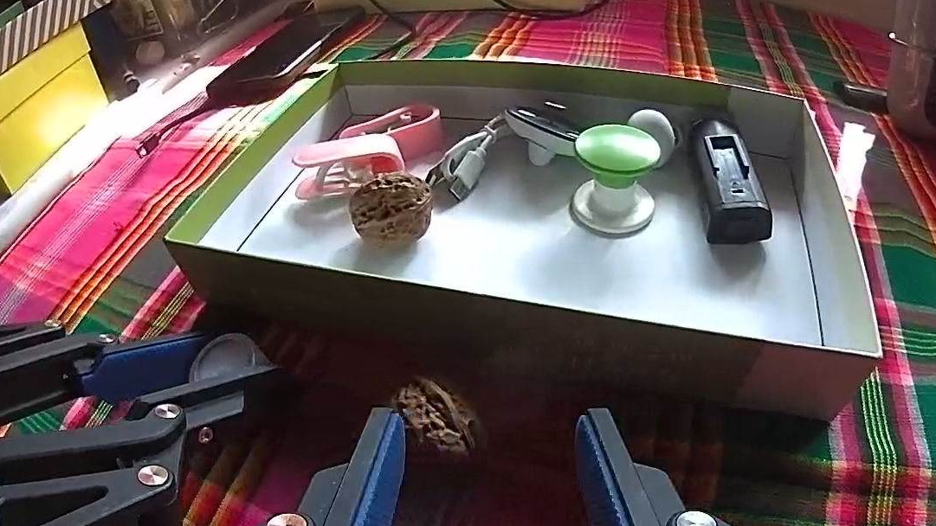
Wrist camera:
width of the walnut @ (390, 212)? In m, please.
0.031 m
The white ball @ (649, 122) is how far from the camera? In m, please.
0.214 m
